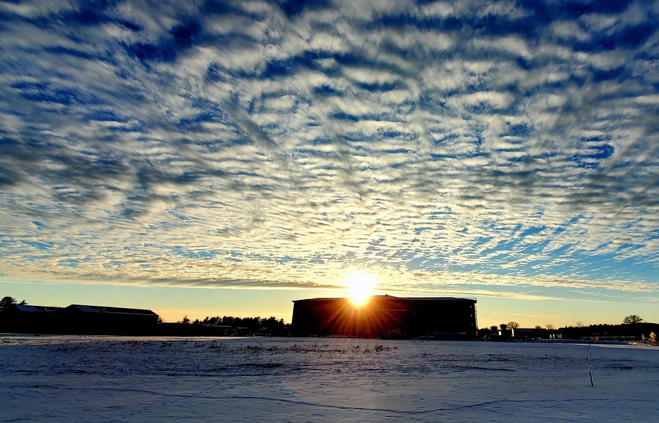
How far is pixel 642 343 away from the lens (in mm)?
79092

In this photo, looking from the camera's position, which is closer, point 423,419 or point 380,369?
point 423,419

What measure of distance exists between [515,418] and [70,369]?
16939mm

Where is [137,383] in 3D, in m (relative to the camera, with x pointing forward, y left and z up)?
(13.52, 6.22, -5.60)

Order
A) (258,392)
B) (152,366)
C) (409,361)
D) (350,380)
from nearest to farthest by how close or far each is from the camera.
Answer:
(258,392) → (350,380) → (152,366) → (409,361)

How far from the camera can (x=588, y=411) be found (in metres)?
10.1

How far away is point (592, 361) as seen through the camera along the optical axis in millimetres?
29353

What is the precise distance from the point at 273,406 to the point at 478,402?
5398 millimetres

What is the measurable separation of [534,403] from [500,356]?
2573cm

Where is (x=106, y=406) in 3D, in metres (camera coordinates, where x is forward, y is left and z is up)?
(9.66, 5.17, -4.52)

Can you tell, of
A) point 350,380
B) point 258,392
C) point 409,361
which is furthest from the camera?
point 409,361

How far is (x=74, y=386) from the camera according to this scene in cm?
1260

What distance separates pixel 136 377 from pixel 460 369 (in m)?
14.9

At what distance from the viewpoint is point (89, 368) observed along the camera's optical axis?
58.5 ft

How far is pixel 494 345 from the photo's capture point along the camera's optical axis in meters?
61.5

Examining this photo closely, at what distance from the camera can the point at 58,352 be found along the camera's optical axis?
26935 millimetres

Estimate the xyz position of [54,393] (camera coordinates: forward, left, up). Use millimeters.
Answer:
(11259, 7433, -4917)

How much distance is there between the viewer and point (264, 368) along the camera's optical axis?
778 inches

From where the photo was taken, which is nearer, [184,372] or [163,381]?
[163,381]

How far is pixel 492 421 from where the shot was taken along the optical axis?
8744 millimetres

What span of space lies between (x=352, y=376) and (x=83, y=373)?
10.5m

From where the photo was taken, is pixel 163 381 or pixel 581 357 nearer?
pixel 163 381

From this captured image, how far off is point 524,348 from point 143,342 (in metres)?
46.3
